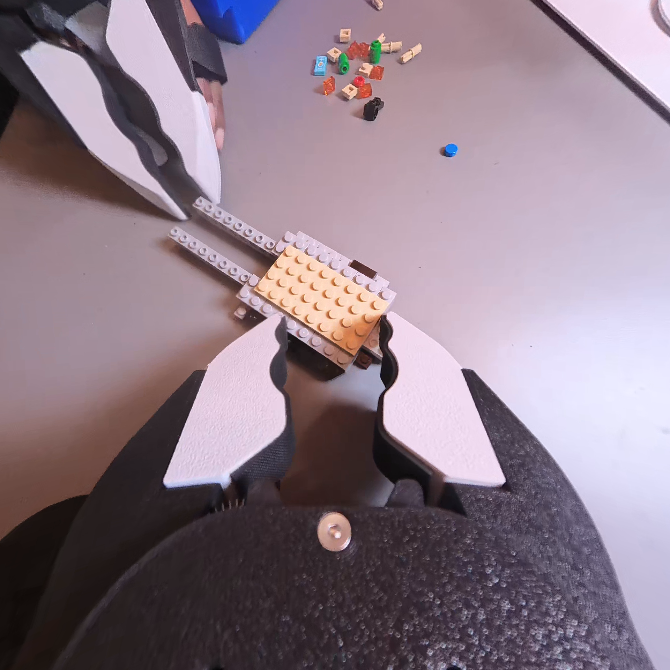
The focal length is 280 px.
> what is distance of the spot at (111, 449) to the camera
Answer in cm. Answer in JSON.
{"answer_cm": 15.4}
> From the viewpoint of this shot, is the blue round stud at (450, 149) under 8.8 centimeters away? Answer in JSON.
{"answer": false}
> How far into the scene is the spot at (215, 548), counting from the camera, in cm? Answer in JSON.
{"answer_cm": 4.7}
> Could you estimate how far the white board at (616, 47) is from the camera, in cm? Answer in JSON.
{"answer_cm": 19.0}
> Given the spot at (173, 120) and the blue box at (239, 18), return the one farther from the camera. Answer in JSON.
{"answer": "blue box at (239, 18)"}
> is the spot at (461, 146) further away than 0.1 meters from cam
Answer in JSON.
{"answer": true}
